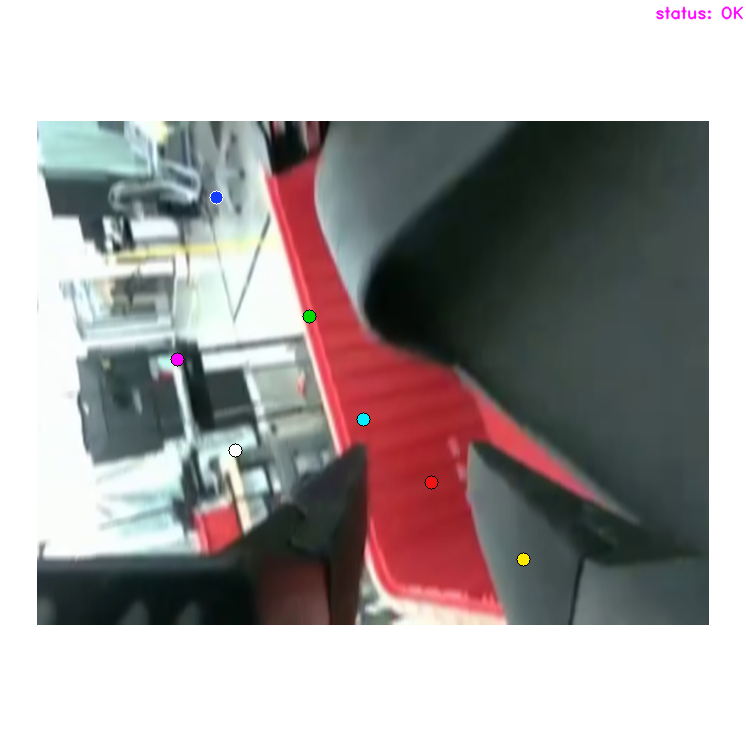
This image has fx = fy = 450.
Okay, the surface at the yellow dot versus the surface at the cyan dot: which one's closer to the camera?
The nearer one is the surface at the yellow dot.
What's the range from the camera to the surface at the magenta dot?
About 259.5 centimeters from the camera.
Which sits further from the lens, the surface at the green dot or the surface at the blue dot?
The surface at the blue dot, I'd say.
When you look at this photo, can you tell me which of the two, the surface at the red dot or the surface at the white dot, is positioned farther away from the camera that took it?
Looks like the surface at the white dot.
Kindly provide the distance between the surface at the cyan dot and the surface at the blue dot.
Somewhere around 503.3 centimeters.
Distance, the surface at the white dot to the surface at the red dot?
Best guess: 234.7 centimeters.
